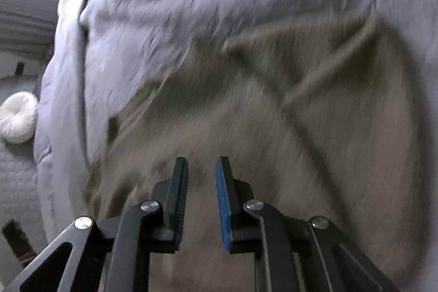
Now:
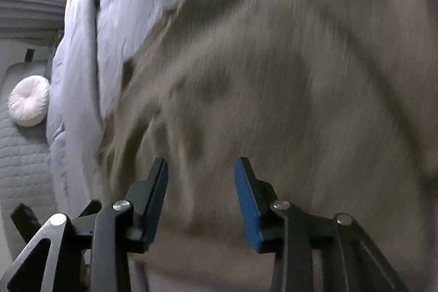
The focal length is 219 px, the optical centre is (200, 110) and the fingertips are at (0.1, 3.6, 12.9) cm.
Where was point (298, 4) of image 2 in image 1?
[279, 116]
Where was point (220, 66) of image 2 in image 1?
[198, 161]
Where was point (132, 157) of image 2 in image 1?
[118, 211]
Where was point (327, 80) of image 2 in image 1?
[293, 201]
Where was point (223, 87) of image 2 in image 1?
[201, 182]
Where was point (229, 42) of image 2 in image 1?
[209, 137]
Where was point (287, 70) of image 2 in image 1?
[258, 183]
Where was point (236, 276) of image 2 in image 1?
out of view
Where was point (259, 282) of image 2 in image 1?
out of view
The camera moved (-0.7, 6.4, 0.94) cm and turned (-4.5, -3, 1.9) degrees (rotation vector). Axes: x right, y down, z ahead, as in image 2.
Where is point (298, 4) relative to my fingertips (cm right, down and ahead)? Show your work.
Same point in image 1: (279, 116)
Lens distortion: too large to triangulate
Estimated depth ≈ 12.6 cm
Right of the camera ≈ 6.7 cm
Down from the camera ≈ -7.2 cm
From the fingertips = (right, down, depth) - fingertips = (6.7, -7.2, 12.6) - (0.1, 3.6, 12.9) = (6.6, -10.8, -0.3) cm
Between the fingers? no
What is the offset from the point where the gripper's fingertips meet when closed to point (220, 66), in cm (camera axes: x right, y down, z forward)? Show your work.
Same point in image 1: (198, 161)
Lens distortion: small
Corrected for the turn = (198, 161) rotated by (4.5, 3, -1.9) degrees = (211, 143)
Shift in y = 143 - 66 = 77 px
Pixels from centre = 143 - 110 = 33 px
Depth = (focal length × move down - pixels from centre × move ahead) / shift = (219 × 6.4 - 33 × 0.94) / 77 = (1401.6 - 31.02) / 77 = 1370.58 / 77 = 17.8 cm
Right of the camera = (x - centre x) × depth / focal length = (220 - 200) × 17.8 / 219 = 1.6 cm
Down from the camera = (y - centre y) × depth / focal length = (66 - 110) × 17.8 / 219 = -3.6 cm
From the fingertips = (right, down, depth) - fingertips = (1.6, -3.6, 17.8) - (0.1, 3.6, 12.9) = (1.5, -7.2, 4.9) cm
Between the fingers? no
